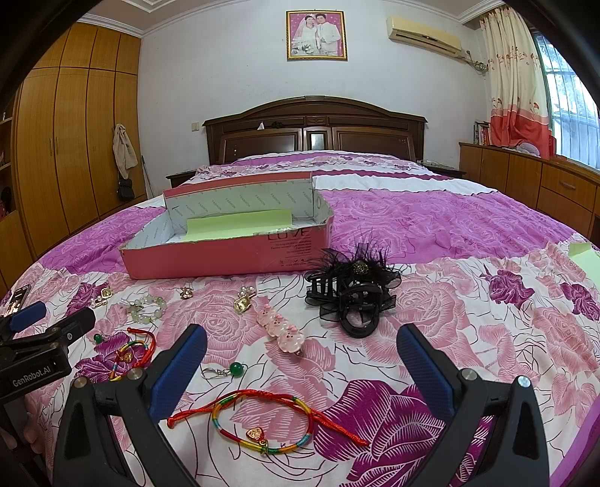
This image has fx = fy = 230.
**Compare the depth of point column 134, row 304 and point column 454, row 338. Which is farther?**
Point column 134, row 304 is deeper.

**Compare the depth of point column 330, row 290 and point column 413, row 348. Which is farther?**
Point column 330, row 290 is deeper.

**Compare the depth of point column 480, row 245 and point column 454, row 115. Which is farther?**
Point column 454, row 115 is deeper.

